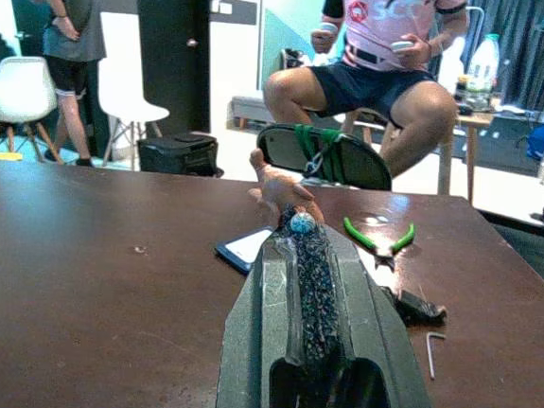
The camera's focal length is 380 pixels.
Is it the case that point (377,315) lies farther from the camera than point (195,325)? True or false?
False.
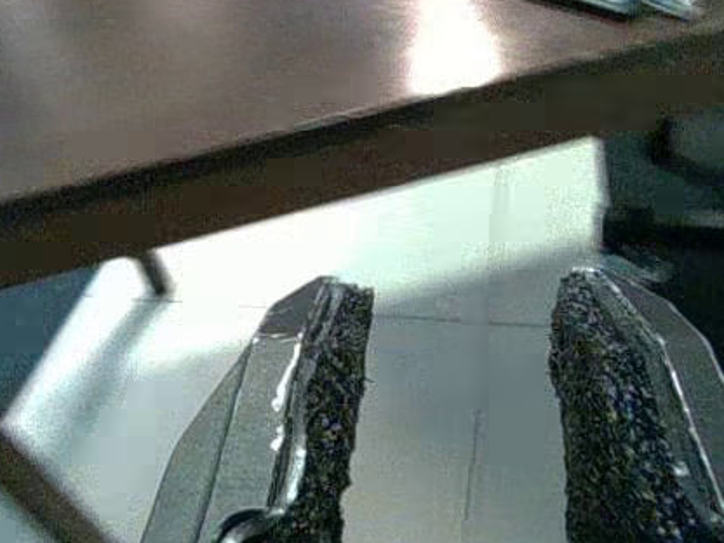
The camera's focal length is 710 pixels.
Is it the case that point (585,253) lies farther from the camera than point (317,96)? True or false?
True.
